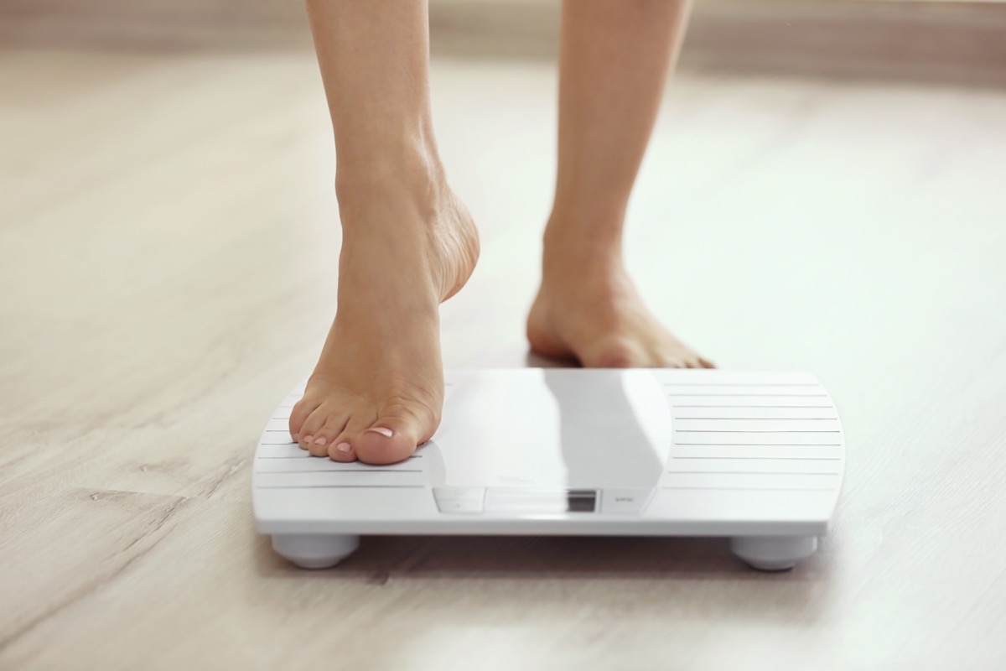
- the white bathroom scale seen at (578, 465) span (cm): 34
- line length the white bathroom scale seen at (578, 465) to the gray round scale foot seen at (315, 548) (cm): 16
- length of the gray round scale foot seen at (315, 548) (cm): 5
